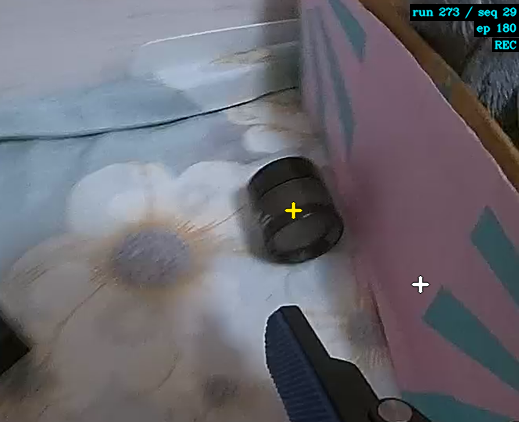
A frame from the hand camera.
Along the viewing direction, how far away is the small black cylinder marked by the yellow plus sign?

around 19.0 centimeters

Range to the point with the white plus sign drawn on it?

around 16.2 centimeters

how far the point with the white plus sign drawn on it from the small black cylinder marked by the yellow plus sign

around 5.8 centimeters

